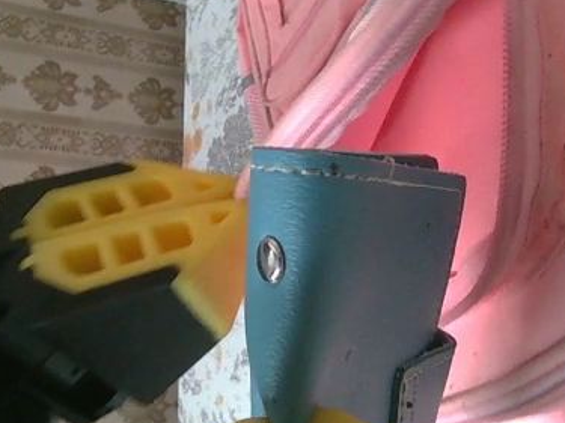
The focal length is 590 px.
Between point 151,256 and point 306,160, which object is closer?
point 306,160

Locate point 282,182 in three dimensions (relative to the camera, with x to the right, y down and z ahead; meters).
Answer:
(0.000, -0.004, 0.081)

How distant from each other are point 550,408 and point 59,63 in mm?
763

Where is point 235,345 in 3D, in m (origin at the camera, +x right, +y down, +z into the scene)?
(-0.047, 0.134, 0.587)

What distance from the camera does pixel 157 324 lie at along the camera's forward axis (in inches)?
6.00

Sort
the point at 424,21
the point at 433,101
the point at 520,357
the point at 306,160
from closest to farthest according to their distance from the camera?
the point at 306,160 < the point at 424,21 < the point at 520,357 < the point at 433,101

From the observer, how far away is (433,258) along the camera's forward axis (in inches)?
4.10

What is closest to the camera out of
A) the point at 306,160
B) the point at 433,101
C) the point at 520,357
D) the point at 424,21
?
the point at 306,160

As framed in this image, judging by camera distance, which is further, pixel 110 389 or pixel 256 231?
pixel 110 389

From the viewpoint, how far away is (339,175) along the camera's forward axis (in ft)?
0.260

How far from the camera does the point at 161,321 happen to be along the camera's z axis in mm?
152

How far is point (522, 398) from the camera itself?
0.556 ft

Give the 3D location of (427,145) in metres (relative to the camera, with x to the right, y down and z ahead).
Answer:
(0.052, -0.024, 0.213)

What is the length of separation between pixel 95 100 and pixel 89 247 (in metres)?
0.698

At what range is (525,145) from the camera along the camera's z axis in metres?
0.150

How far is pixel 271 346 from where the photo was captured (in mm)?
84

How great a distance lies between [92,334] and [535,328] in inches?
4.77

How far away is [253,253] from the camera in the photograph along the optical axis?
0.284ft

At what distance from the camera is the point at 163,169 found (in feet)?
0.581

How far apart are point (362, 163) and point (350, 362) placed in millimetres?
32

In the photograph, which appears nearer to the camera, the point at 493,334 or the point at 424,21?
the point at 424,21

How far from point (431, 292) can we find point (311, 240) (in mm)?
39

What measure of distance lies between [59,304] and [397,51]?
101 millimetres
